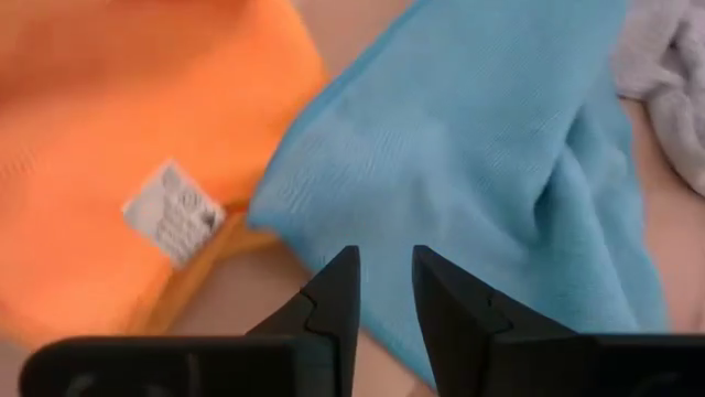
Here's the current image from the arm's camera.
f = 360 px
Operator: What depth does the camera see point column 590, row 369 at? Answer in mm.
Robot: Roughly 37 millimetres from the viewpoint.
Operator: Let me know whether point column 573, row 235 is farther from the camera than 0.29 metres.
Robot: no
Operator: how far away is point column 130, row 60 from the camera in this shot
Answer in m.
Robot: Its depth is about 0.133 metres.
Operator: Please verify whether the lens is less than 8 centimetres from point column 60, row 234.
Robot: no
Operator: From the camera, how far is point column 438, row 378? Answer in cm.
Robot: It's 8.5 centimetres away.
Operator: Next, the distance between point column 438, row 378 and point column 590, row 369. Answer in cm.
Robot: About 5.4 centimetres apart.
